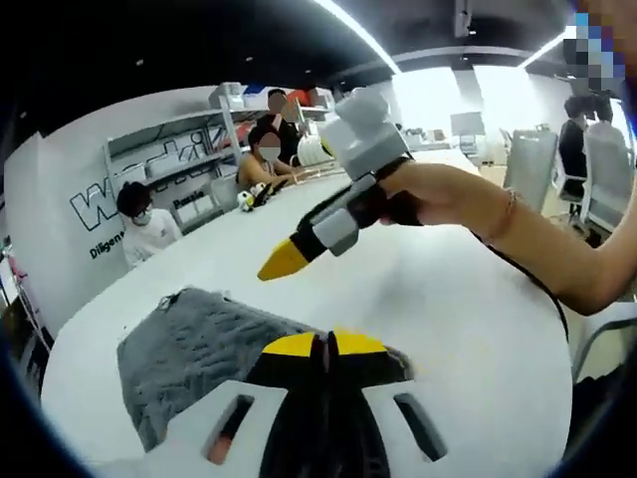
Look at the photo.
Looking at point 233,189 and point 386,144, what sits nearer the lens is point 386,144.
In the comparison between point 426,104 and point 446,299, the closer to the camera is point 446,299.
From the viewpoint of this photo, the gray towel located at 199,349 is sixteen centimetres away.
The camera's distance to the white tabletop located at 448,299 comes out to eighteen centimetres.
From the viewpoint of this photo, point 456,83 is three hundred forty centimetres away.
